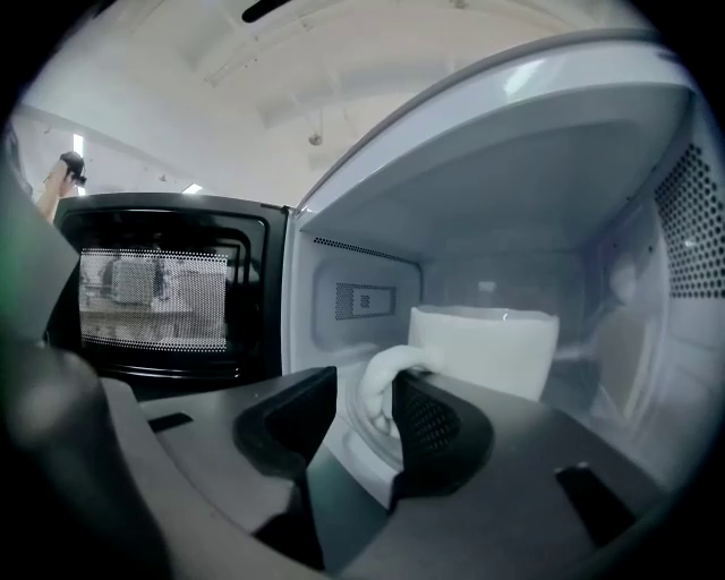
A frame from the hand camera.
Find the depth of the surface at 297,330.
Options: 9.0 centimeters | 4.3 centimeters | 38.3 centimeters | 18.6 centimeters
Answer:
18.6 centimeters
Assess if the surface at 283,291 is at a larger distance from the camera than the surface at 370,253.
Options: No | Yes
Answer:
No
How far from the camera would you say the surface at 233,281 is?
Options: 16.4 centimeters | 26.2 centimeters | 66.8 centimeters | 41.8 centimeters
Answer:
16.4 centimeters
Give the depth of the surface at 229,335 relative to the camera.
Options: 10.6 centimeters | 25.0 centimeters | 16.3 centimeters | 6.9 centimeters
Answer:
16.3 centimeters
